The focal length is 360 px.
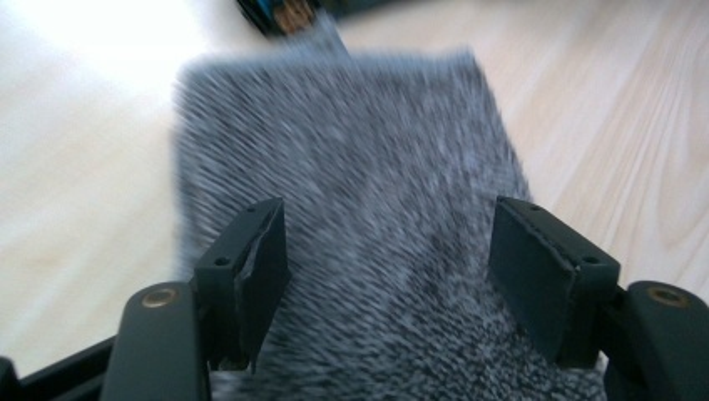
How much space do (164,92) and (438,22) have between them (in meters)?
0.135

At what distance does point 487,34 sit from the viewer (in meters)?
0.177

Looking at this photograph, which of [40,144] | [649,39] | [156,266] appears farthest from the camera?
[649,39]

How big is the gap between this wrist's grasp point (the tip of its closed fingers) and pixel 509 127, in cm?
7.8

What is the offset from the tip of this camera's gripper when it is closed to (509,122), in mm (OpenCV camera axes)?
(56, -41, 40)

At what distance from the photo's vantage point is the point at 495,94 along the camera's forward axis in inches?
6.31

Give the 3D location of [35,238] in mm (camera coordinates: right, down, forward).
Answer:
(-117, 14, 132)

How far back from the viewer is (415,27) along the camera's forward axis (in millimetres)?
179

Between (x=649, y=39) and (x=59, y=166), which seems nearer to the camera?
(x=59, y=166)

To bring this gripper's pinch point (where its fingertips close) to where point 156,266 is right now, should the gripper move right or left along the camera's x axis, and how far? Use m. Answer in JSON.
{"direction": "left", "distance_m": 0.079}

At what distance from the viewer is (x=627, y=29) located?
0.178 meters

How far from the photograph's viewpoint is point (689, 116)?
15.5 cm

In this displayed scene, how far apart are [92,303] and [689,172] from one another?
0.745 ft

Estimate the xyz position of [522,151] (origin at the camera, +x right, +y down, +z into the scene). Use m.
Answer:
(0.068, -0.020, 0.147)

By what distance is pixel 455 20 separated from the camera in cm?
18.1

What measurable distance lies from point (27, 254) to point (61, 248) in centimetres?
1.1

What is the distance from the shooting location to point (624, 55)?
170 millimetres

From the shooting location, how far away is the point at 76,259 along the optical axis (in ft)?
0.420

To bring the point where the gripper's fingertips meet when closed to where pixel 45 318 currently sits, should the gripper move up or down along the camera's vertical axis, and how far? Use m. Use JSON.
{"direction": "down", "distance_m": 0.032}

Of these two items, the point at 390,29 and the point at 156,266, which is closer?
the point at 156,266

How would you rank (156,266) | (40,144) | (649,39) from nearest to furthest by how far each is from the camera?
1. (156,266)
2. (40,144)
3. (649,39)

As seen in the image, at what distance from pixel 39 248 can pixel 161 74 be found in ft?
0.287

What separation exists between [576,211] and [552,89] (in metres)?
0.060

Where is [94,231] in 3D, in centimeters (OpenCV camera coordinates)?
(-9.6, 1.1, 13.3)

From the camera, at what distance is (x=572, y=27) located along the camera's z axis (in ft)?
0.586

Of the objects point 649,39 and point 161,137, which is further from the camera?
point 649,39

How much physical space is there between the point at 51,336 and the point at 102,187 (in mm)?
55
